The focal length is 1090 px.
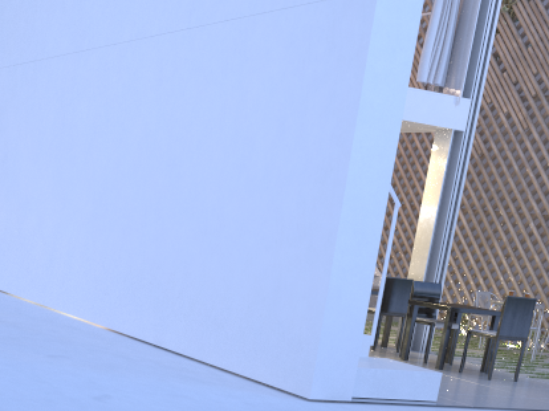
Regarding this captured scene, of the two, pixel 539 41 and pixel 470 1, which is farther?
pixel 539 41

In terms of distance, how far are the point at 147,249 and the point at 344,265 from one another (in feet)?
5.21

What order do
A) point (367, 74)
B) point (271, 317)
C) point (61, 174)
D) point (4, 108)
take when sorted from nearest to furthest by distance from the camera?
1. point (367, 74)
2. point (271, 317)
3. point (61, 174)
4. point (4, 108)

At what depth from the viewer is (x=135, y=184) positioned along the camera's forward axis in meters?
5.78

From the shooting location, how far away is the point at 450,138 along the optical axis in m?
6.85

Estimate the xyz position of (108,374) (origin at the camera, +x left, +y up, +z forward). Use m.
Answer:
(0.62, -0.60, 4.24)

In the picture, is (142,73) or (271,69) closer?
(271,69)

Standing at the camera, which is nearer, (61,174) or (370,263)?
(370,263)

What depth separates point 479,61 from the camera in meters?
6.92

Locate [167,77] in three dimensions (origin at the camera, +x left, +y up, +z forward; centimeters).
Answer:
(50, 56, 559)

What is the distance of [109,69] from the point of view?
6.21 meters

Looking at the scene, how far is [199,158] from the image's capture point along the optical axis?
5224 millimetres

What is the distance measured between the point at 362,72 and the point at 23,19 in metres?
3.79

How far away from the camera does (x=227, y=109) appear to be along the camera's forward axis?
5.06 meters

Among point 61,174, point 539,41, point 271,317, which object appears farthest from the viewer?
point 539,41

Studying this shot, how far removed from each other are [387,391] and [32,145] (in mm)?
3491

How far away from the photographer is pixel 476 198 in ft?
29.7

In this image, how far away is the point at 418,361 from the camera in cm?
628

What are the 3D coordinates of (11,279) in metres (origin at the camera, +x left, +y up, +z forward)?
(1.71, -0.42, 7.34)

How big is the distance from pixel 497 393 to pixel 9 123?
12.7 feet

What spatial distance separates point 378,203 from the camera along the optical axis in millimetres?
4308

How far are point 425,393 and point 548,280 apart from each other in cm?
404

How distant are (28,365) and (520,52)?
18.6 feet
